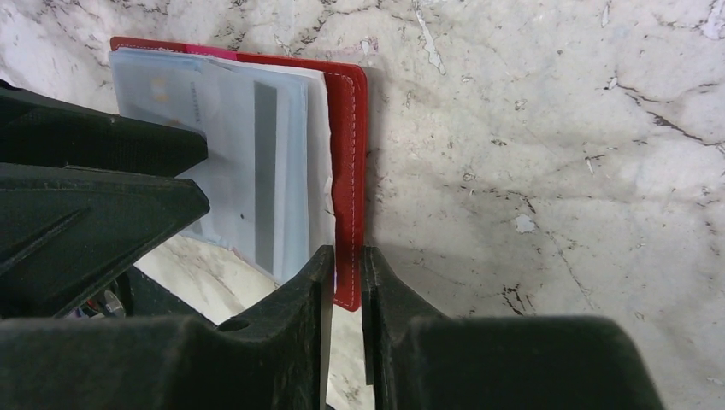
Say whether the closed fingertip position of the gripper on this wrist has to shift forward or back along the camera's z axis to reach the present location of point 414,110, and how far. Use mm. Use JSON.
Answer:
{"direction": "back", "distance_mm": 27}

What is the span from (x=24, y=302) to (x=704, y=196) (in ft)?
0.668

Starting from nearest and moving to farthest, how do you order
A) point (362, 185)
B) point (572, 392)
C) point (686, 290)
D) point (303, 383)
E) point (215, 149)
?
point (572, 392)
point (303, 383)
point (686, 290)
point (362, 185)
point (215, 149)

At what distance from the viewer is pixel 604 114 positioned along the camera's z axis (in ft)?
0.312

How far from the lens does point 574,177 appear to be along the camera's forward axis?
104 mm

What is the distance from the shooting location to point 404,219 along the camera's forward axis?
0.458 feet

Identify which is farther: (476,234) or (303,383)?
(476,234)

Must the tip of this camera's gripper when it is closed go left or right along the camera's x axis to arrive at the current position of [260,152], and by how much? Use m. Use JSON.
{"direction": "left", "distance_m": 0.036}

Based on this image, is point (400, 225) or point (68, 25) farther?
point (68, 25)

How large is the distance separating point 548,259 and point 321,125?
0.289 ft

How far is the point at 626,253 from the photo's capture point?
104 mm

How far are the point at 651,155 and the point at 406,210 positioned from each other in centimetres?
7.4

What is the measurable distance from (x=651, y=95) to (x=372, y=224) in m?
0.096

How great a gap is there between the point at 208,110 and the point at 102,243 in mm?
69

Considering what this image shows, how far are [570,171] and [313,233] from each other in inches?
3.81

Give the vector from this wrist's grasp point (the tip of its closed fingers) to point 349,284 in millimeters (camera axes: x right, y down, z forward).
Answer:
(0, 15, 10)

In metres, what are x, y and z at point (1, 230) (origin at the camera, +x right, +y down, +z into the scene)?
(-0.110, 0.007, 0.111)

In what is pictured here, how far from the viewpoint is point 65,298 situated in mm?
126

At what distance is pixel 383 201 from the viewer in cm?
14.2

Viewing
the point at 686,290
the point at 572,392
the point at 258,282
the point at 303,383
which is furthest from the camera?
the point at 258,282

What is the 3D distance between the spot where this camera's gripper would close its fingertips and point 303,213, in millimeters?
24

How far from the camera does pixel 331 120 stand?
0.440 ft

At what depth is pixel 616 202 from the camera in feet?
0.330

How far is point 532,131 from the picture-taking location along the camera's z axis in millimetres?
105

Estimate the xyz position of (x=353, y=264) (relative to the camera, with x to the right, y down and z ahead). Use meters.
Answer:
(-0.005, 0.024, 0.154)

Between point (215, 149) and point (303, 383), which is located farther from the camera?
point (215, 149)

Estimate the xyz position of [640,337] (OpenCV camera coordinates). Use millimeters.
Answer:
(83, 39, 110)
